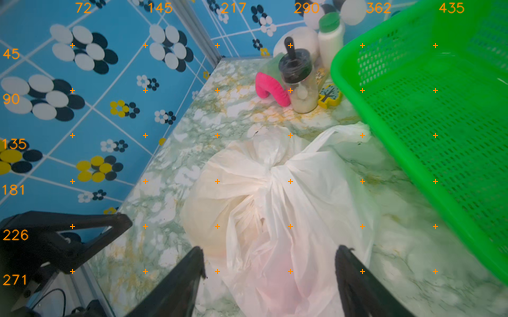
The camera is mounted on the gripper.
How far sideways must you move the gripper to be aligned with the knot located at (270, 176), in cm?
About 0.9 centimeters right.
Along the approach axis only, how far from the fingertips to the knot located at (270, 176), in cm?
14.5 centimeters in the pointing direction.
